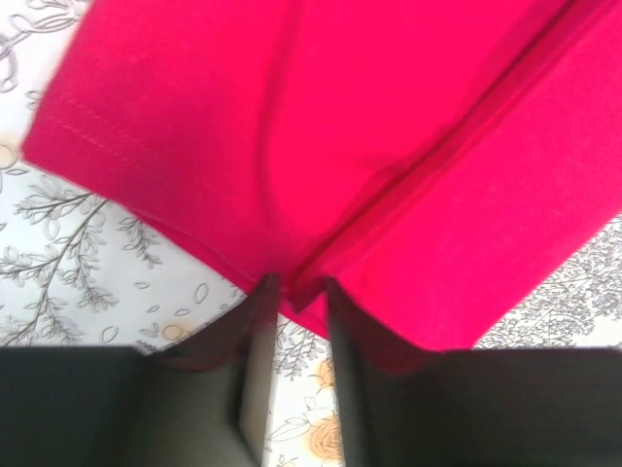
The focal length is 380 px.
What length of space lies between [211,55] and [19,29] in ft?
0.185

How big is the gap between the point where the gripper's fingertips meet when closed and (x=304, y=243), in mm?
17

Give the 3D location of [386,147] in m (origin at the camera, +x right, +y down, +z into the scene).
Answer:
(0.032, -0.034, 0.147)

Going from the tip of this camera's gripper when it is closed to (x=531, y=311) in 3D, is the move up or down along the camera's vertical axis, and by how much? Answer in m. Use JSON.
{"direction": "down", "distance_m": 0.022}

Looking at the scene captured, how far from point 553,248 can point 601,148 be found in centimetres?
4.8

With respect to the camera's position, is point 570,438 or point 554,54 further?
point 554,54

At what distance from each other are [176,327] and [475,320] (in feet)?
0.478

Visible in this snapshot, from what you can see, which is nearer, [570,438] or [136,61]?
[570,438]

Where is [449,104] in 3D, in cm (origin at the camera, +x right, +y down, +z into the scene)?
(5.6, -5.0, 14.4)

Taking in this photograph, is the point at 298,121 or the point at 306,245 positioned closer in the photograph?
the point at 298,121

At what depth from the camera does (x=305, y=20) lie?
0.122m

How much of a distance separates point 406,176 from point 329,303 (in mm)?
64

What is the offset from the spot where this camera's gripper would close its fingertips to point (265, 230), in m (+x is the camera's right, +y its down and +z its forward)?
(-0.013, -0.021, 0.001)

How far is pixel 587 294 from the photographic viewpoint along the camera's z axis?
8.10 inches

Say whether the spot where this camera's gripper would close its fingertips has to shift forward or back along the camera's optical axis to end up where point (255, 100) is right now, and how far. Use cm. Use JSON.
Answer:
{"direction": "back", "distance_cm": 1.9}

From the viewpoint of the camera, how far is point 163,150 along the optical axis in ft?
0.429

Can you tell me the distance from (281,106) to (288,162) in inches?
0.80

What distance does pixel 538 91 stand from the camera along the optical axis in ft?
0.478

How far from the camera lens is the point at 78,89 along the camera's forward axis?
0.118 meters

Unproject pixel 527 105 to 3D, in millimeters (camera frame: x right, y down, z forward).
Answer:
(87, -51, 147)

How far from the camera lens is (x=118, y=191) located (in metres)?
0.134

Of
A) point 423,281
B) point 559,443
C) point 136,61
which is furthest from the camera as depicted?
point 423,281

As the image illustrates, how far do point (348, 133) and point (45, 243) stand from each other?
0.121m

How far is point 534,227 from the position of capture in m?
0.172

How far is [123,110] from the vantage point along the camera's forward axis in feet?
0.403

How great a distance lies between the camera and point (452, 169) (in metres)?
0.153

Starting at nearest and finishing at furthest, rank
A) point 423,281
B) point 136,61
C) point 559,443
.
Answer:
point 559,443 < point 136,61 < point 423,281
